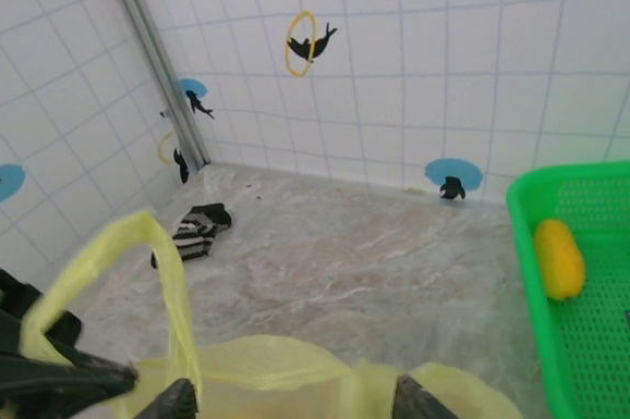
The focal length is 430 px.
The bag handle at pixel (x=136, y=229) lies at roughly 21.3 cm from the camera.
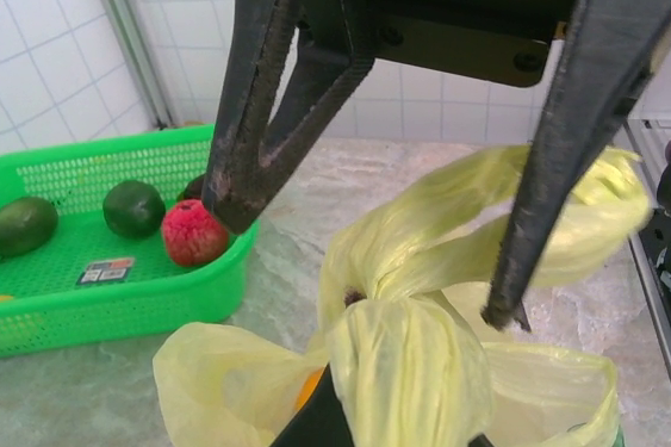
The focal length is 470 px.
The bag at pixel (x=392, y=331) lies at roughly 7.7 cm from the camera.
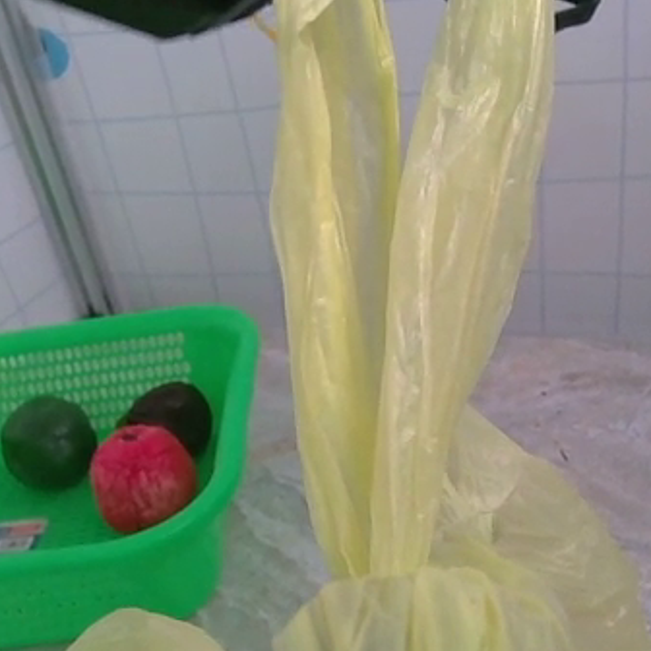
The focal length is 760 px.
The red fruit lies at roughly 48.2 cm from the camera.
